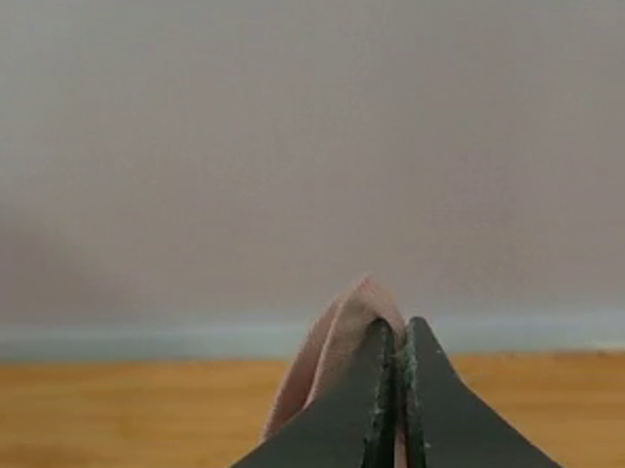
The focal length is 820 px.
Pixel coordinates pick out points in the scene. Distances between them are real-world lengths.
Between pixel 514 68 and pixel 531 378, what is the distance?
0.264 metres

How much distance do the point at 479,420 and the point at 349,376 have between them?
26 mm

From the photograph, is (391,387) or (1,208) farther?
(1,208)

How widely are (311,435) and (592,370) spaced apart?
584 mm

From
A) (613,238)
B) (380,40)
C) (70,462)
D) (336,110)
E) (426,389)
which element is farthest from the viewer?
(70,462)

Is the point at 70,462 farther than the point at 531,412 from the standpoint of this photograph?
Yes

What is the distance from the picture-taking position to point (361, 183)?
1.939ft

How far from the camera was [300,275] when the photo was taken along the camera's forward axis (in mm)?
675

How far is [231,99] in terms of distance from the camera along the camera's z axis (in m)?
0.555

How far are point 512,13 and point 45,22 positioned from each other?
292mm

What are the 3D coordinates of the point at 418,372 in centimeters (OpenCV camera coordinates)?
(1.6, 2.1, 12.0)

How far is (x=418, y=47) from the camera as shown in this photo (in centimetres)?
50.0

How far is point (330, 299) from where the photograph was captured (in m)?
0.691

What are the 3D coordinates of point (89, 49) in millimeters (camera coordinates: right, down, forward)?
(-142, -119, 543)

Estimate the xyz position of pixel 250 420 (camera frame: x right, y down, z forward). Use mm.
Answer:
(-49, 154, 677)

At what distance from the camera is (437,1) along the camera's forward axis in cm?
47.6

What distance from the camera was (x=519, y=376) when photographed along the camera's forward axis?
0.642 meters

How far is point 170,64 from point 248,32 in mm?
60

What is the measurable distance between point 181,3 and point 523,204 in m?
0.271

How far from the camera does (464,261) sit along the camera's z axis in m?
0.633

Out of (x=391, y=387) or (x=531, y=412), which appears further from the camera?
(x=531, y=412)

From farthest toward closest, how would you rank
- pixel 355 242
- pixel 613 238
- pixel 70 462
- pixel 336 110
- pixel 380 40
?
1. pixel 70 462
2. pixel 355 242
3. pixel 613 238
4. pixel 336 110
5. pixel 380 40

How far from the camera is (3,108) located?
0.592 metres
